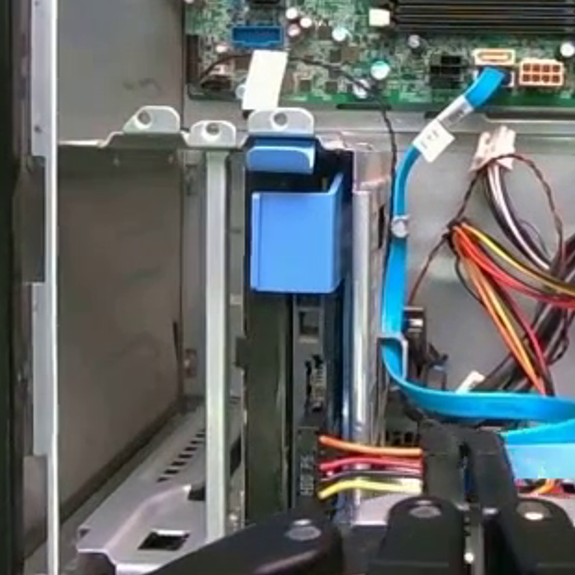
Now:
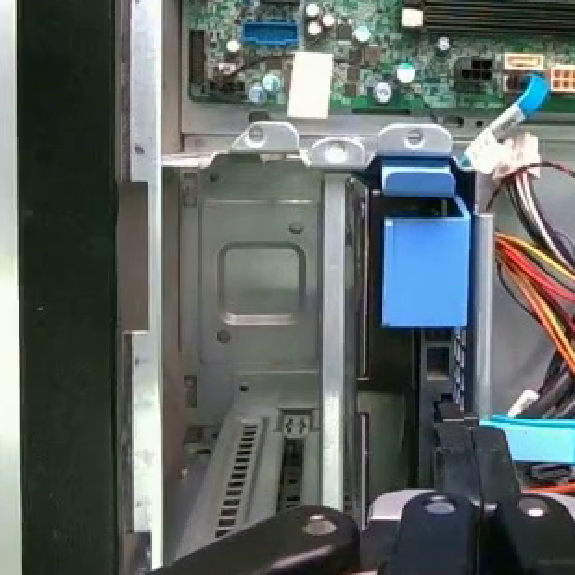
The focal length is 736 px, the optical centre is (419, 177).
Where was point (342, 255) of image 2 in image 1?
[222, 225]
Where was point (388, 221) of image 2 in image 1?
[255, 195]
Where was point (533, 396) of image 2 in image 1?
[479, 378]
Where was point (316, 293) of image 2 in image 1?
hidden
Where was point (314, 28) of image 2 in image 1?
[293, 30]
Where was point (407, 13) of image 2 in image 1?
[373, 13]
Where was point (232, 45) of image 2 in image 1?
[221, 47]
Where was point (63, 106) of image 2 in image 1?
out of view
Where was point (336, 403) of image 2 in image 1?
[219, 358]
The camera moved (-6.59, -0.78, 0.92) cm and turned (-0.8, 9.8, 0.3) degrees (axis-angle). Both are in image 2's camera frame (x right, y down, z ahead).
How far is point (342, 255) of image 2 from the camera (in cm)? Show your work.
Same point in image 1: (222, 225)
Lens distortion: small
Without the rotation = (222, 225) rotated by (0.8, -9.8, -0.3) degrees = (80, 219)
Disparity in x = 80 - 342 = -262 px
Pixels from centre = 80 - 419 = -339 px
Depth = (focal length · move right - pixels from centre · move ahead) / disparity = (736 · (-6.59) - (-339) · 0.92) / (-262) = (-4850.24 - (-311.88)) / (-262) = -4538.36 / (-262) = 17.3 cm
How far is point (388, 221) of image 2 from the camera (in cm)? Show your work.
Same point in image 1: (255, 195)
Lens distortion: small
Without the rotation = (255, 195) rotated by (0.8, -9.8, -0.3) degrees = (116, 187)
Disparity in x = 116 - 388 = -272 px
Pixels from centre = 116 - 419 = -303 px
Depth = (focal length · move right - pixels from centre · move ahead) / disparity = (736 · (-6.59) - (-303) · 0.92) / (-272) = (-4850.24 - (-278.76)) / (-272) = -4571.48 / (-272) = 16.8 cm
